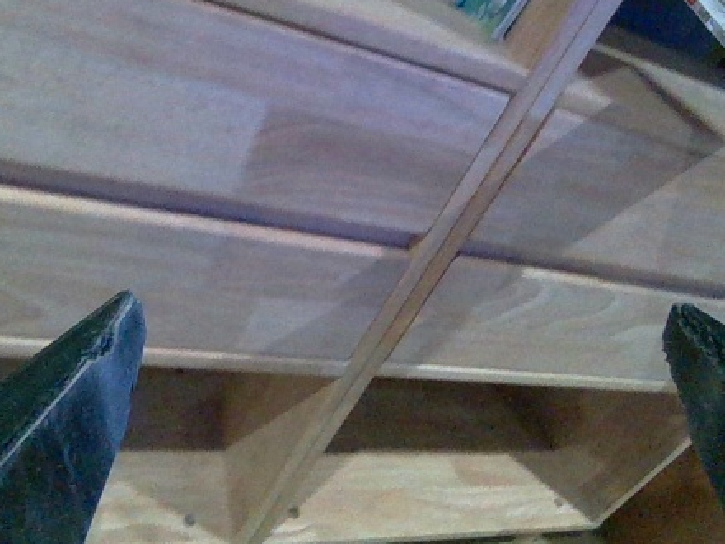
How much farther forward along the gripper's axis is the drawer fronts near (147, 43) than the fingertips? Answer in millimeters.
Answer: Ignoring sideways offset, the drawer fronts near (147, 43) is ahead of the fingertips along the gripper's axis by 280 mm.
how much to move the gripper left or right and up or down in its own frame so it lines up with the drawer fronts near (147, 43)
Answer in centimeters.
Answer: The in-plane displacement from the gripper axis to the drawer fronts near (147, 43) amounts to 11.8 cm to the left and 4.6 cm down.
